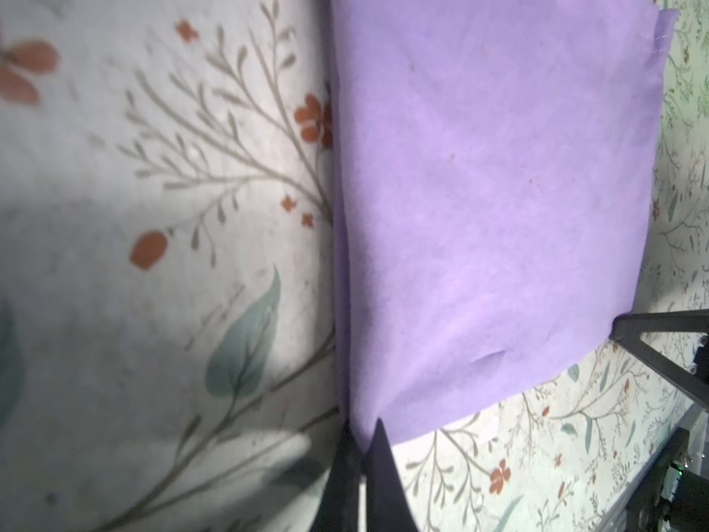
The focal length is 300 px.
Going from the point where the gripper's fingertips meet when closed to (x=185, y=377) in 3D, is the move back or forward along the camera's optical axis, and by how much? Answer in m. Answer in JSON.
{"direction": "back", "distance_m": 0.024}

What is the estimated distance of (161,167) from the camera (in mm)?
64

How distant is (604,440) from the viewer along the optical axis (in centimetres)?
23.5

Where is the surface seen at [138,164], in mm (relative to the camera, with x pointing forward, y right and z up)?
(62, -44, 19)

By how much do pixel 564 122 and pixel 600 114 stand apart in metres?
0.035

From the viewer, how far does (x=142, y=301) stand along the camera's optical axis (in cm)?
6.5

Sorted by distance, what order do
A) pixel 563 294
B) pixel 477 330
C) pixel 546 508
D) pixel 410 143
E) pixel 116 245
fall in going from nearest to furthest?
pixel 116 245 < pixel 410 143 < pixel 477 330 < pixel 563 294 < pixel 546 508

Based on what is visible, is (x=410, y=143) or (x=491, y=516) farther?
(x=491, y=516)

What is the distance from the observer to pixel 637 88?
153mm

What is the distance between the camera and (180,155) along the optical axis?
6.5cm

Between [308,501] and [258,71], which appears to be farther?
[308,501]

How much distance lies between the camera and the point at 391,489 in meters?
0.066

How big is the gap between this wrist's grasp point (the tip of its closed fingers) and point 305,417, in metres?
0.019

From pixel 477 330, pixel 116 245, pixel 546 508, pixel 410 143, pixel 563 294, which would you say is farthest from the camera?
pixel 546 508

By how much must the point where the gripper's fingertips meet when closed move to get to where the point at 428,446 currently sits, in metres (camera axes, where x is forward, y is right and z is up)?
(0.025, 0.028, -0.016)

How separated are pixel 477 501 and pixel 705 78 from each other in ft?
1.386

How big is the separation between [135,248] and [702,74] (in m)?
0.468

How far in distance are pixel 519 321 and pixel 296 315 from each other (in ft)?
0.325

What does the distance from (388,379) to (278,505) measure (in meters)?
0.046

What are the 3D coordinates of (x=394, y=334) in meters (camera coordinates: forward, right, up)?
(0.092, 0.012, -0.020)

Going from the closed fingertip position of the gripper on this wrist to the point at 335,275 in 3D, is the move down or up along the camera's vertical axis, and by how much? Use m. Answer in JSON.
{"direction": "up", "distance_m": 0.048}

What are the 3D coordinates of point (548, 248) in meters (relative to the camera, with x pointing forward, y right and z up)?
(0.125, 0.083, 0.007)

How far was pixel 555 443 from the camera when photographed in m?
0.185

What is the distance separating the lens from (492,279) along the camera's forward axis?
10.7 cm

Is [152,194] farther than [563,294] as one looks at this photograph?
No

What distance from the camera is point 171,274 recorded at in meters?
0.067
